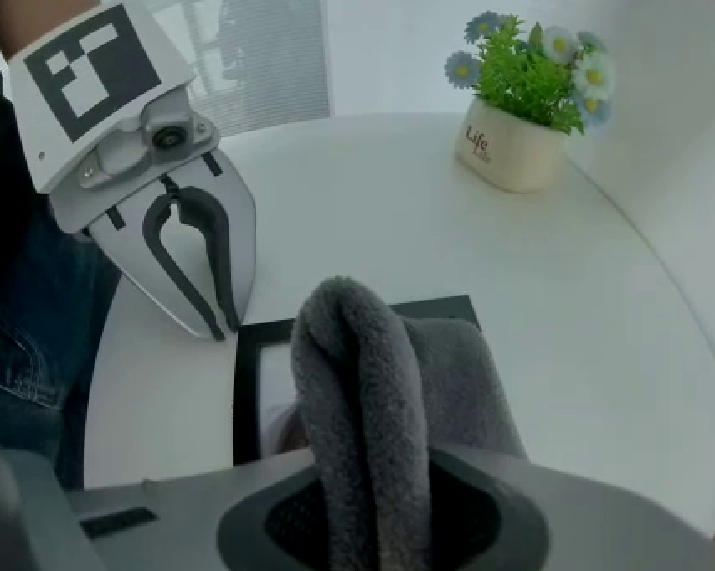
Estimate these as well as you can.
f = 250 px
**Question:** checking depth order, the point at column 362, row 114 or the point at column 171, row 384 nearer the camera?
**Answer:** the point at column 171, row 384

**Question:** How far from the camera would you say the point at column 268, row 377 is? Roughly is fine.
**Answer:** 15 cm

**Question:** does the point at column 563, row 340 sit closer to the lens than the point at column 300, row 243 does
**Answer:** yes

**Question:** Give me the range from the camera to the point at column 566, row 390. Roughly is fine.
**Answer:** 13 cm

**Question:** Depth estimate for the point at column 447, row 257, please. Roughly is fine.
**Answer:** 20 cm

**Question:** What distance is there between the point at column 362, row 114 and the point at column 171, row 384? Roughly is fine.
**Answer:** 44 cm

